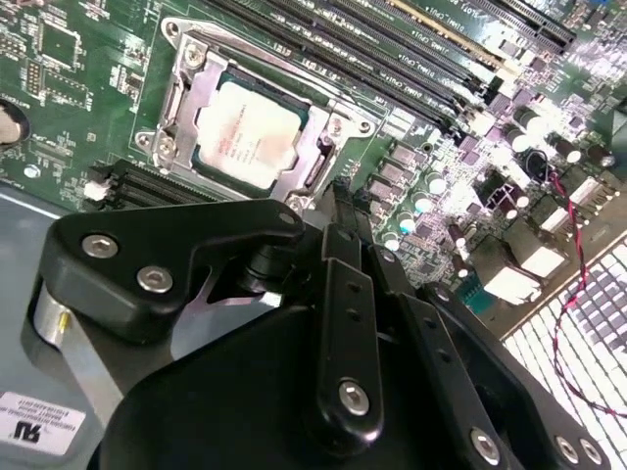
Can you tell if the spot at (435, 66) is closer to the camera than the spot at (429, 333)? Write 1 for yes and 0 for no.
0

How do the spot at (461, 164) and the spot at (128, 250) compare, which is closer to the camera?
spot at (128, 250)

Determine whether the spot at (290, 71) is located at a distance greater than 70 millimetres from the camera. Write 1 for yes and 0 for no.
1

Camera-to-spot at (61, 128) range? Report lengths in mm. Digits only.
194

